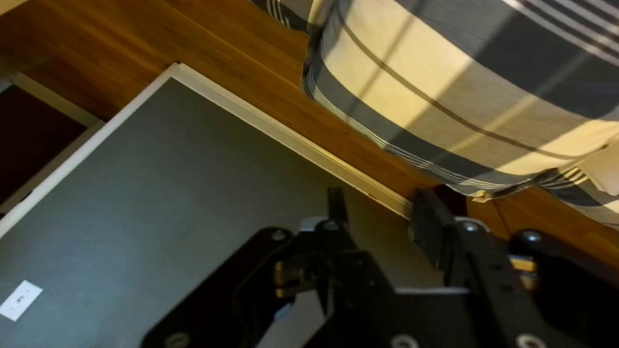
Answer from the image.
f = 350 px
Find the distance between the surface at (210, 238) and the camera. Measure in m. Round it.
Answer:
Close to 1.54 metres.
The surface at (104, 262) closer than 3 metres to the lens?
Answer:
Yep
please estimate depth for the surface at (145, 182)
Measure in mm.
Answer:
1572 millimetres or so.
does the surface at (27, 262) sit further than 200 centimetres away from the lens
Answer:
Nope
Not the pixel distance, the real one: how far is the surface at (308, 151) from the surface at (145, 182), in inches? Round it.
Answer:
About 31 inches apart.
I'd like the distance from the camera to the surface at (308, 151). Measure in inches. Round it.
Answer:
Looks like 73 inches.
